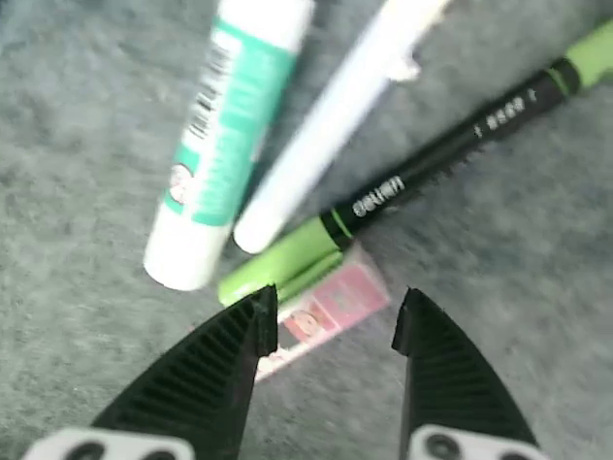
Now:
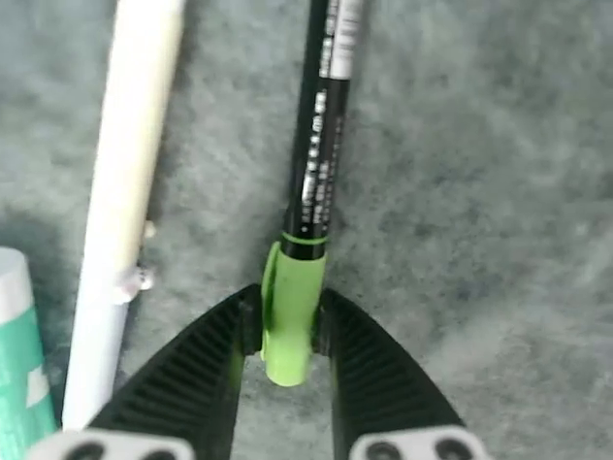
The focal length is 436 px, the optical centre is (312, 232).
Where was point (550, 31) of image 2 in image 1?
out of view
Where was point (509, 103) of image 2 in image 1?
out of view
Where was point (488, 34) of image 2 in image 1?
out of view
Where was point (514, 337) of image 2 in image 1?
out of view
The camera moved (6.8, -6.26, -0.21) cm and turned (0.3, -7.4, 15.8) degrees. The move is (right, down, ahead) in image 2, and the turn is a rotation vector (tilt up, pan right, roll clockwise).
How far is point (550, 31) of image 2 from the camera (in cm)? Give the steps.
In image 1: out of view, so can't triangulate
Estimated depth ≈ 9.3 cm
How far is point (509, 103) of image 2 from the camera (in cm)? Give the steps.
In image 1: out of view, so can't triangulate
Estimated depth ≈ 9.9 cm
